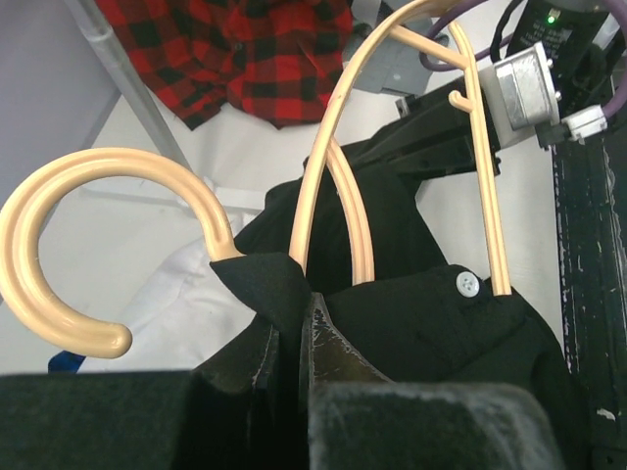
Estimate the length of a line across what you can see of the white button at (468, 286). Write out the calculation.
Actual span ~ 1.1 cm
Endpoints: (468, 272), (468, 297)
Span in the image = 297 - 272 = 25 px
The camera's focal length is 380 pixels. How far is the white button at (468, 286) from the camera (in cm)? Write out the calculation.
Depth = focal length * actual span / span in the image = 380 * 1.1 / 25 = 16.7 cm
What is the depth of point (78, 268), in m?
0.521
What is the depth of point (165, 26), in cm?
62.2
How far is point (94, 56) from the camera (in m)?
0.641
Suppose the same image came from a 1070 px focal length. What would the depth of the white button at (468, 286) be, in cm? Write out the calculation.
Depth = focal length * actual span / span in the image = 1070 * 1.1 / 25 = 47.1 cm
